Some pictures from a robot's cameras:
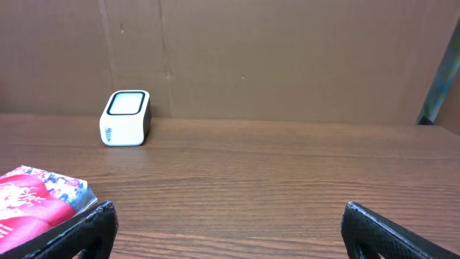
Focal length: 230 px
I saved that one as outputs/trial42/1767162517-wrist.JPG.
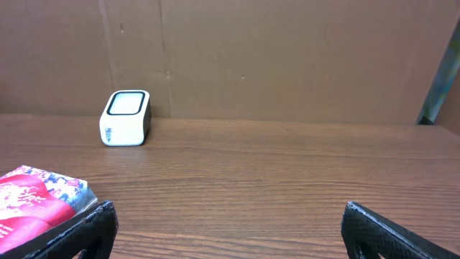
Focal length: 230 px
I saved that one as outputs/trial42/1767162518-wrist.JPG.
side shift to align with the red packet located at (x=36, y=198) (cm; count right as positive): -23
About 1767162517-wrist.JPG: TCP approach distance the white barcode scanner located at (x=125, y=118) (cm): 38
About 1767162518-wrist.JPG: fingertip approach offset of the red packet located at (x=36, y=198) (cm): 14
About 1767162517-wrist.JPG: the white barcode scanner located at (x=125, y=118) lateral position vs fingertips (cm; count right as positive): -22
